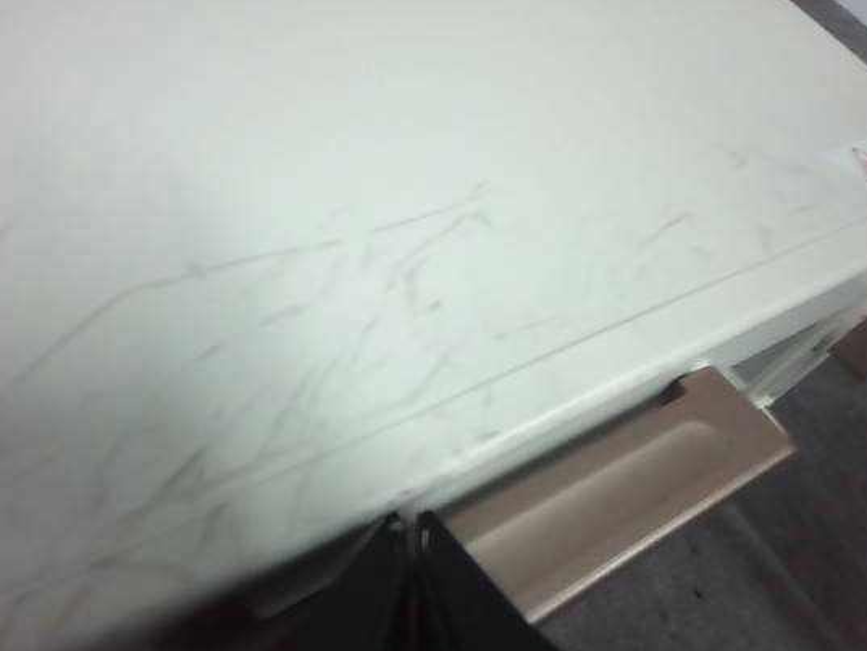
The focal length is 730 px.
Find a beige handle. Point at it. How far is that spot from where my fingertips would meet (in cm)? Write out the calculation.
Where the fingertips would meet: at (412, 507), depth ≈ 13.3 cm
Beige handle: at (549, 532), depth ≈ 14.0 cm
Ahead = object depth − fingertip depth = 14.0 − 13.3 = 0.7 cm
Right of the fingertips ≈ 2.6 cm
Down from the fingertips ≈ 0.6 cm
Distance = √(ahead² + right² + down²) = √(0.7² + 2.6² + 0.6²) = 2.8 cm
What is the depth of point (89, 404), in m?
0.120
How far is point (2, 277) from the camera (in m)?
0.131
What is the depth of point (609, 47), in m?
0.221
